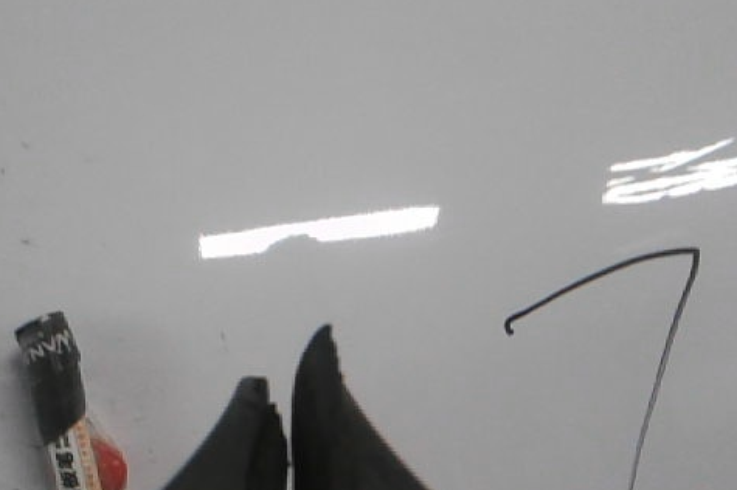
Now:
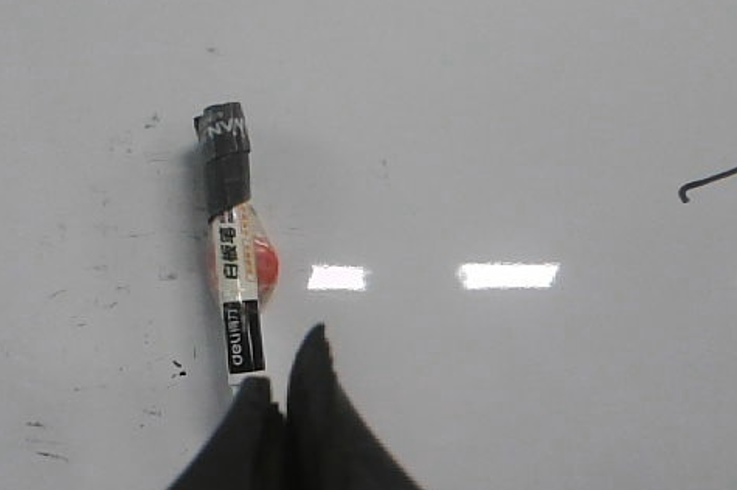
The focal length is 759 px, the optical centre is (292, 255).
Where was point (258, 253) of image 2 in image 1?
[101, 465]
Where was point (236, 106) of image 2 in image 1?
[58, 318]
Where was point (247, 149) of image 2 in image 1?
[76, 359]
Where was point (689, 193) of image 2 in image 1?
[513, 324]
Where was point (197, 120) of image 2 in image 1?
[18, 333]
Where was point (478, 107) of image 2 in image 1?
[310, 266]
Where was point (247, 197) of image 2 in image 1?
[82, 412]
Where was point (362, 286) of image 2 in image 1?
hidden
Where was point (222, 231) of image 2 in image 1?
[59, 457]
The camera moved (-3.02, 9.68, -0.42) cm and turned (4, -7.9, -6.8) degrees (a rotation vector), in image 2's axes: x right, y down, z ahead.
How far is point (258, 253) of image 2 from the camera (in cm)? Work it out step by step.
In image 1: (101, 465)
Lens distortion: small
Corrected for the turn = (101, 465) rotated by (-4, 7.9, 6.8) degrees = (180, 499)
Disparity in y = 499 - 253 = 246 px
Pixels from centre = 499 - 255 = 244 px
Depth = (focal length * move down - pixels from centre * move ahead) / disparity = (759 * 9.68 - 244 * (-0.42)) / 246 = (7347.12 - (-102.48)) / 246 = 7449.6 / 246 = 30.3 cm
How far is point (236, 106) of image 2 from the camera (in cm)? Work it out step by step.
In image 1: (58, 318)
Lens distortion: small
Corrected for the turn = (58, 318) rotated by (-4, 7.9, 6.8) degrees = (159, 347)
Disparity in y = 347 - 106 = 241 px
Pixels from centre = 347 - 255 = 92 px
Depth = (focal length * move down - pixels from centre * move ahead) / disparity = (759 * 9.68 - 92 * (-0.42)) / 241 = (7347.12 - (-38.64)) / 241 = 7385.76 / 241 = 30.6 cm
